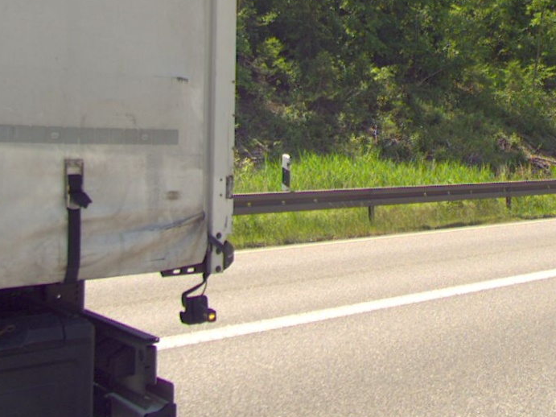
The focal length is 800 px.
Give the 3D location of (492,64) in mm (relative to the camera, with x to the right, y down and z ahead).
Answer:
(15656, -10086, 57097)

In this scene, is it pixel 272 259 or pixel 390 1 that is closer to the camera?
pixel 272 259

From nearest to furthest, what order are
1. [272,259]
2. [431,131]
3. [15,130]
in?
[15,130] → [272,259] → [431,131]

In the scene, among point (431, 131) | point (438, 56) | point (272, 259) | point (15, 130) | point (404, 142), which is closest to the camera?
point (15, 130)

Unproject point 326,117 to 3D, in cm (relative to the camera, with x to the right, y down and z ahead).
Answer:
(230, -410, 3695)

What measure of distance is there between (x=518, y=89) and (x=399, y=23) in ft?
28.0

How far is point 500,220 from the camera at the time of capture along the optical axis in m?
15.1

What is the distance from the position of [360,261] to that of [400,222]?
401 cm

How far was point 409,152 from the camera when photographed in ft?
115

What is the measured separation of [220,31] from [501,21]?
3164 cm

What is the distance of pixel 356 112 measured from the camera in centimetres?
3512

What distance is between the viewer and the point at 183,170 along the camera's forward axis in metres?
26.8

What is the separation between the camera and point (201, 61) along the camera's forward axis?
119 feet

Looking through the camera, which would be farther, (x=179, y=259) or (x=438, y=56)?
(x=438, y=56)

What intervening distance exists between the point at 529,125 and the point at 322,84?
14.6 m

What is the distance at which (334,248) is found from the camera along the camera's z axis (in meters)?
11.3

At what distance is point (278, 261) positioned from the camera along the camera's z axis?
33.0ft

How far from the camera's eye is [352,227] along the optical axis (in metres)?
13.0

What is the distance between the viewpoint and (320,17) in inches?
1623

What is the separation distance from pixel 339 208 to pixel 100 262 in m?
5.15

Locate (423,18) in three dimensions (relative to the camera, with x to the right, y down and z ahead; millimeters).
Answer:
(9559, -11869, 50947)

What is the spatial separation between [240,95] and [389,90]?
7.22 meters

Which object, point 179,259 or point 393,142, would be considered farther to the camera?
point 393,142
